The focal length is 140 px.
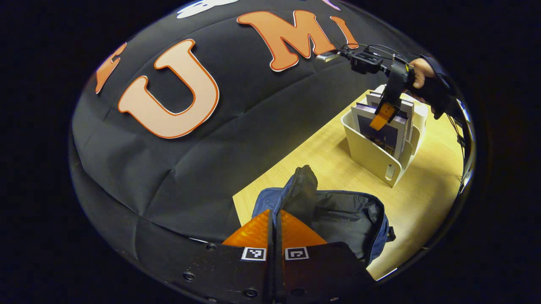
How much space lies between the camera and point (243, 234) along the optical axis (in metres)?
0.09

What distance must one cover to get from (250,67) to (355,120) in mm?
350

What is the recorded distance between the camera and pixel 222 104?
366 millimetres

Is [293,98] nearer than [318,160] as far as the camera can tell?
Yes

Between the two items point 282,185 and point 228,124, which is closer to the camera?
point 228,124

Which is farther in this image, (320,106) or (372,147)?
(320,106)

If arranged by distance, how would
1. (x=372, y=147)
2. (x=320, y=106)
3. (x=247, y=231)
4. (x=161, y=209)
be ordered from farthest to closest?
1. (x=320, y=106)
2. (x=161, y=209)
3. (x=372, y=147)
4. (x=247, y=231)

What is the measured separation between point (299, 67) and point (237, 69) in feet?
0.70

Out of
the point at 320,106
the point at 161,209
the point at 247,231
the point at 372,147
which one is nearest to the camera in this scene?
the point at 247,231

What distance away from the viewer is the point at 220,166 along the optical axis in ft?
1.66

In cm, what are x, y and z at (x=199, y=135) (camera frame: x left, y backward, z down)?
(23.1, -40.1, -7.3)

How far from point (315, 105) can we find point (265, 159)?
0.34 meters

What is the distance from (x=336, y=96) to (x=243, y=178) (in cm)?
61.9

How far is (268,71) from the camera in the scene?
34.3cm

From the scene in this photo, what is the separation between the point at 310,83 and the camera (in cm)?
43.3

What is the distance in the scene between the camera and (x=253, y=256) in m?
0.06

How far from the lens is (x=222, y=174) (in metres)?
0.53

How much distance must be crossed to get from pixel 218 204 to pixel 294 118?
1.822ft

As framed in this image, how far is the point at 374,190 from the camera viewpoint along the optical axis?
0.33m

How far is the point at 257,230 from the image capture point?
93mm

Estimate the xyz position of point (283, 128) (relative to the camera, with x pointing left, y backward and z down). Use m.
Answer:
(-0.054, -0.522, -0.116)

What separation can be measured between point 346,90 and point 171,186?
3.049 feet

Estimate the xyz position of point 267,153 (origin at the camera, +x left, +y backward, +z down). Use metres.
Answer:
(0.010, -0.568, -0.006)
